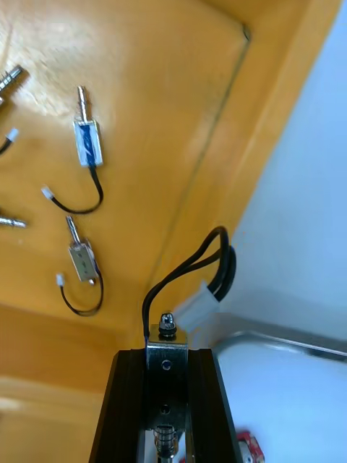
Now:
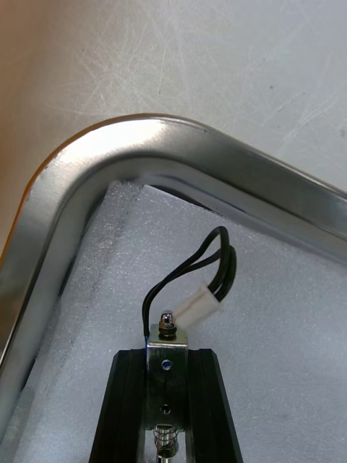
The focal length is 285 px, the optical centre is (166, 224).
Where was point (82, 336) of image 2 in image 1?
hidden
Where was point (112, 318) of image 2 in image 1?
hidden
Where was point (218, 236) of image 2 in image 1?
moved
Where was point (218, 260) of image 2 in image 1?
moved
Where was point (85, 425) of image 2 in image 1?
hidden
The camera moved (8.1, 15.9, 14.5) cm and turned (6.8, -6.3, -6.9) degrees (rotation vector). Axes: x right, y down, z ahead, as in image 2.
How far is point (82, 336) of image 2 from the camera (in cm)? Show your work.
Same point in image 1: hidden, so can't triangulate
Depth by eye ~ 11.7 cm
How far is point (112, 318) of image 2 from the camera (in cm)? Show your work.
Same point in image 1: hidden, so can't triangulate
Depth by eye ~ 11.5 cm
